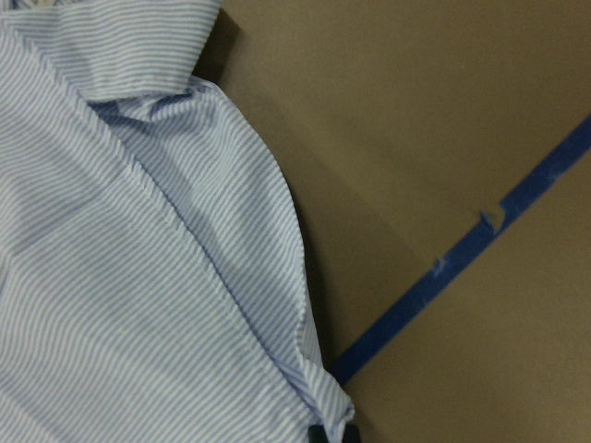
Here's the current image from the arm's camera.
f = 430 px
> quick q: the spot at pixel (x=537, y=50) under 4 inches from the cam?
No
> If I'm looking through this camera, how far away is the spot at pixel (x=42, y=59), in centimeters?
19.3 centimeters
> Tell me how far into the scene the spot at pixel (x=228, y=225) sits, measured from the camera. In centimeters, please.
17.7 centimeters
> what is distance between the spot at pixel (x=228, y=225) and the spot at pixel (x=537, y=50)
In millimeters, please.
150 millimeters
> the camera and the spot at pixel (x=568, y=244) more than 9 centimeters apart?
Yes
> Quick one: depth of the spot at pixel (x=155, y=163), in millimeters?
188 millimeters
